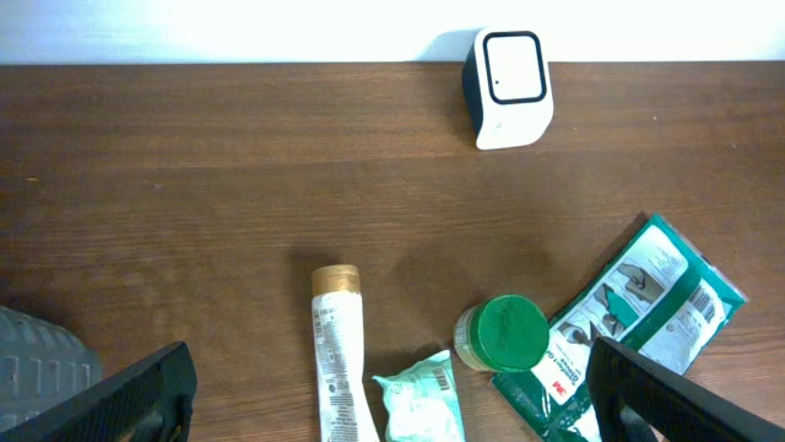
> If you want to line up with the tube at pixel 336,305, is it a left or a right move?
left
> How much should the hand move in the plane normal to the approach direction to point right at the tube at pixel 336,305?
0.054m left, 0.161m down
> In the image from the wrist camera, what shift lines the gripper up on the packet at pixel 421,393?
0.025m right, 0.230m down
